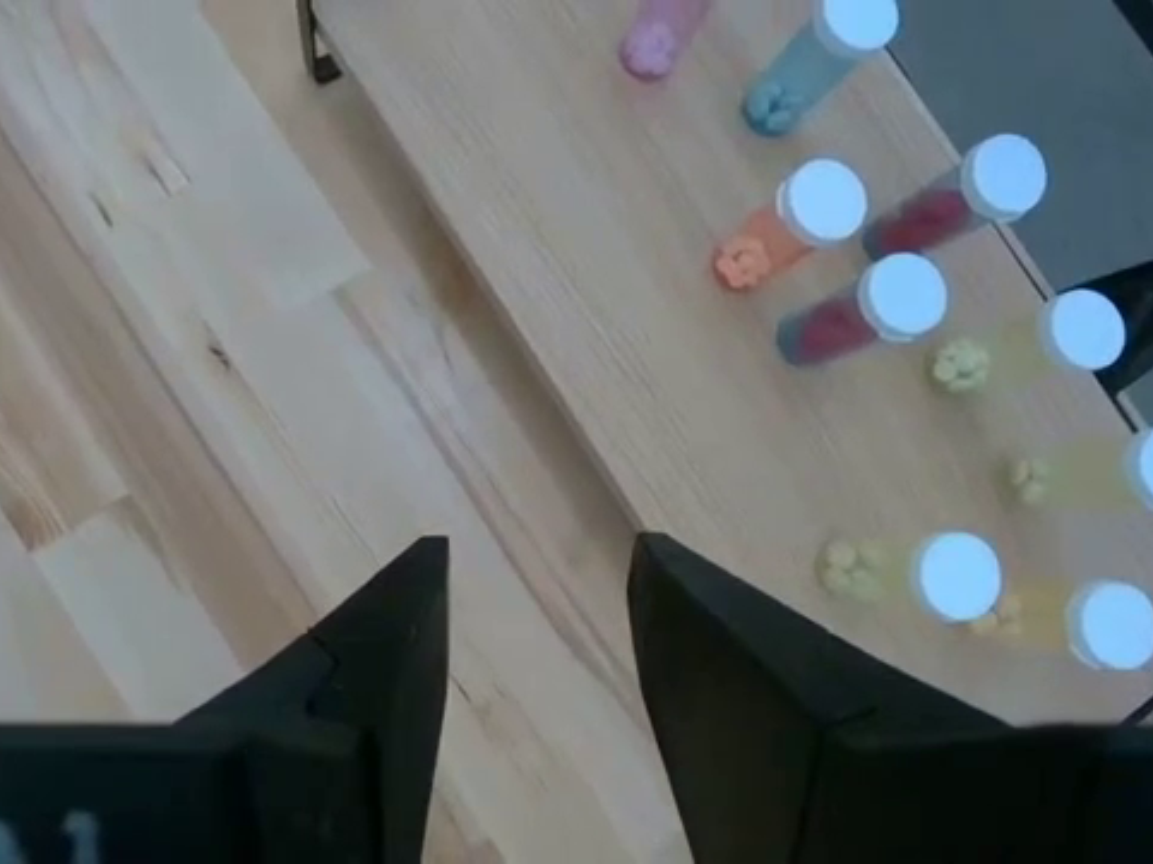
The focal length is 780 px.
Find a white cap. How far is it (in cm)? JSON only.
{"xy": [1000, 169], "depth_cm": 25.0}
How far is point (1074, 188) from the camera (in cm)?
137.3
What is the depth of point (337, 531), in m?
0.316
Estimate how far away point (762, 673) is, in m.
0.066
